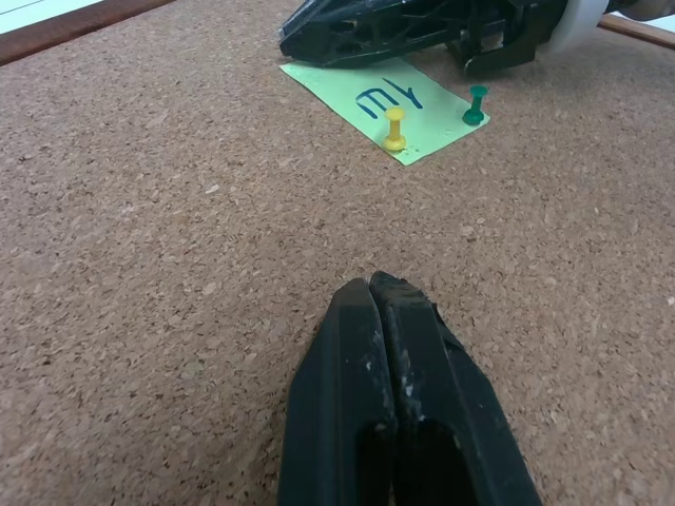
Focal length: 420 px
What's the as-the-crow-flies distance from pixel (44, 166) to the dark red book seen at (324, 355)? no dark red book in view
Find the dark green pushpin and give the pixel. (476, 104)
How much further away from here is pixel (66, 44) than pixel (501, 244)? about 4.8 centimeters
